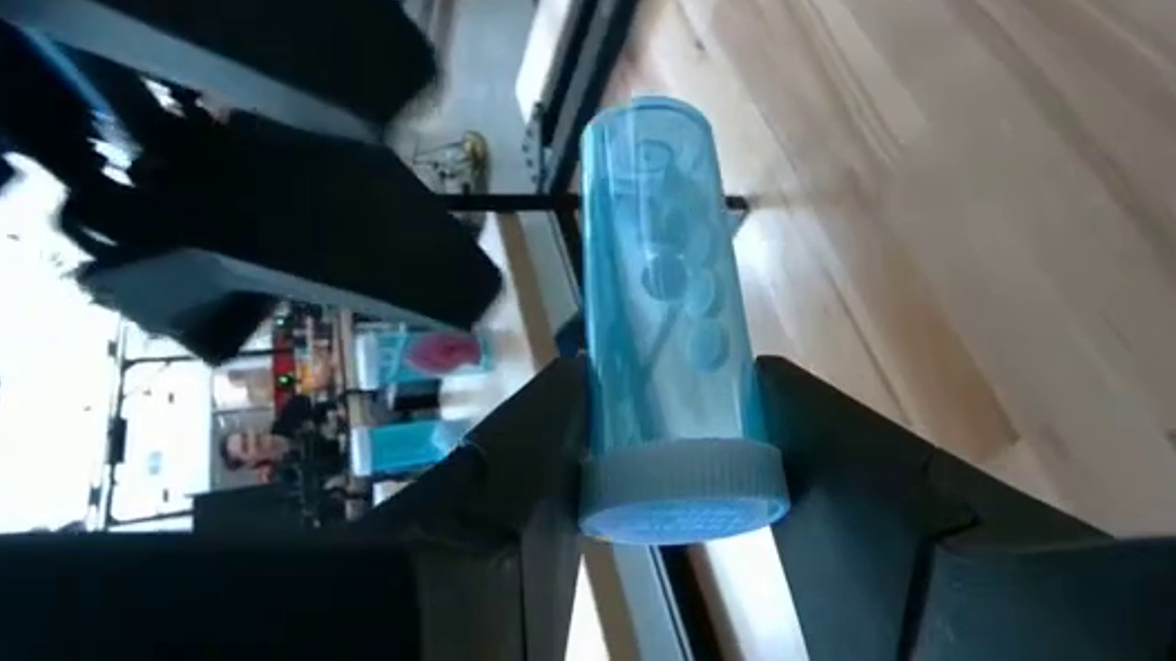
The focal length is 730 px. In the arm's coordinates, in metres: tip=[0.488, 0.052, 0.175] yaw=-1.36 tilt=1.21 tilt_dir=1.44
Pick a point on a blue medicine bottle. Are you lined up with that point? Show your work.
Blue medicine bottle: pixel (663, 315)
Going straight down, the gripper lands: right of the image
Gap right in the image ≈ 0.011 m (measured parallel to the ground, though from here the point appears left of the landing spot)
Gap up in the image ≈ 0.013 m
Image right, in the arm's axes = (cos(yaw), sin(yaw)) = (cos(-1.36), sin(-1.36)) = (0.209, -0.978)
Image up, in the arm's axes = (-sin(yaw), cos(yaw)) = (0.978, 0.209)
Move = gap right × image right + gap up × image up = 0.011 × (0.209, -0.978) + 0.013 × (0.978, 0.209) = (0.015, -0.008) m
Goal = tip + move = (0.488, 0.052) + (0.015, -0.008) = (0.503, 0.044) m
Distance to move = √(0.015² + (-0.008)²) = 0.017 m
Lined up (within 0.02 m)? 0.017 < 0.02, so yes
